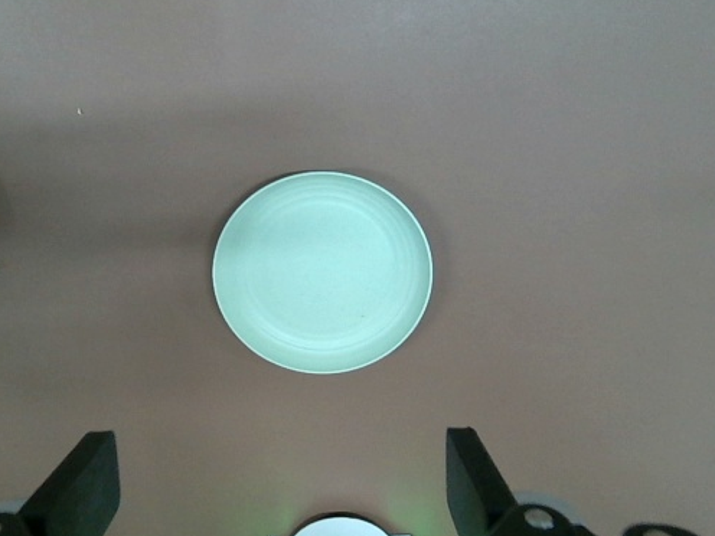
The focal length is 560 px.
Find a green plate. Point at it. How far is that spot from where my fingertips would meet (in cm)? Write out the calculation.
Where the fingertips would meet: at (282, 440), depth ≈ 16.4 cm
Green plate: at (323, 270), depth ≈ 59.0 cm
Ahead = object depth - fingertip depth = 59.0 - 16.4 = 42.6 cm
Right of the fingertips ≈ 1.5 cm
Down from the fingertips ≈ -2.5 cm
Total distance = √(ahead² + right² + down²) = √(42.6² + 1.5² + (-2.5)²) = 42.7 cm
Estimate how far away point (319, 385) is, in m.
0.65
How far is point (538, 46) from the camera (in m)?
0.52
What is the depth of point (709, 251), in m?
0.58
